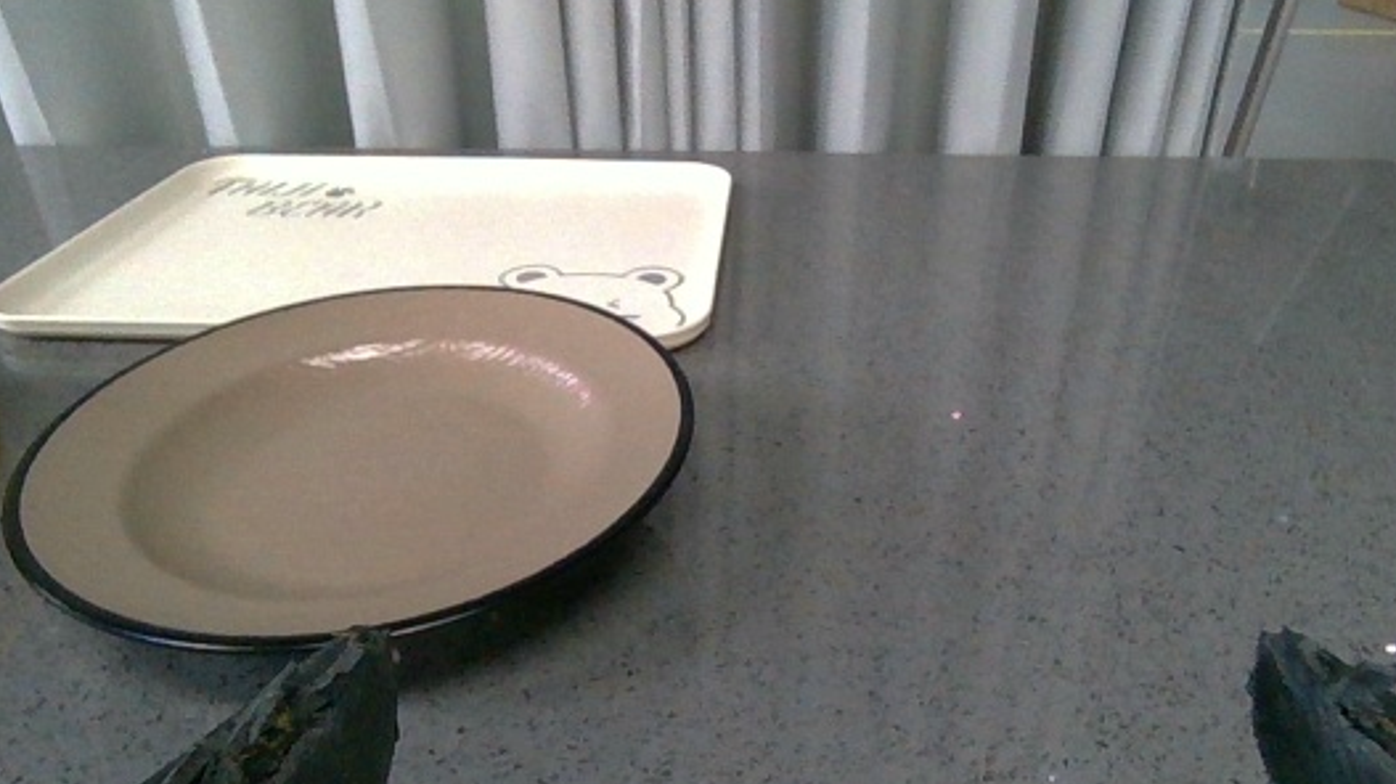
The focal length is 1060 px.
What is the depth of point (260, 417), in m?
0.409
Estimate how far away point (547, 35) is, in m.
0.761
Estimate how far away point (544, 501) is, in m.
0.371
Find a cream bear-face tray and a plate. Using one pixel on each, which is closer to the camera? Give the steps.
Cream bear-face tray: pixel (242, 237), depth ≈ 64.5 cm
Plate: pixel (329, 464), depth ≈ 39.4 cm
Depths: 39.4 < 64.5
Closer: plate
